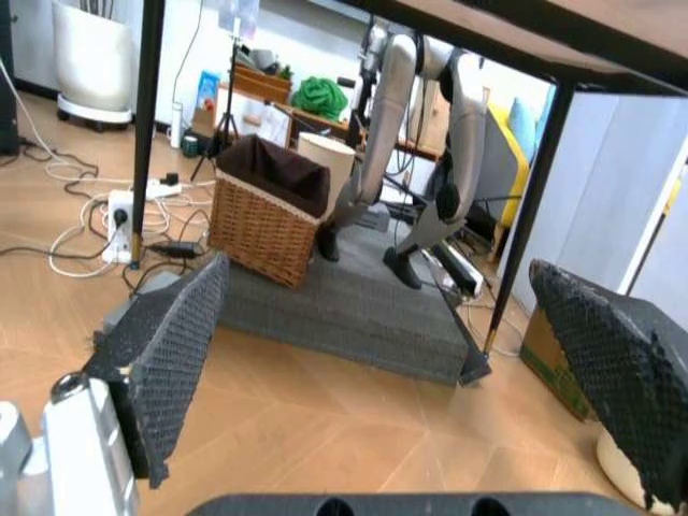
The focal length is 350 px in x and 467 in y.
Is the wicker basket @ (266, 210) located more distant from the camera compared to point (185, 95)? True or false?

False.

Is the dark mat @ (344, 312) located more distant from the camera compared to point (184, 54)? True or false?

False.

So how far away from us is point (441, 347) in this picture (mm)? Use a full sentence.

Point (441, 347) lies at roughly 1059 millimetres from the camera.

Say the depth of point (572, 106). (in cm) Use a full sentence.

The distance between the lens and point (572, 106) is 167.6 centimetres.

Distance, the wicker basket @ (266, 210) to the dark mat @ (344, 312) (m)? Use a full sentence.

Measured in 3D, the distance from the wicker basket @ (266, 210) to the dark mat @ (344, 312) is 0.316 metres.

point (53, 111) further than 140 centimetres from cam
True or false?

True.

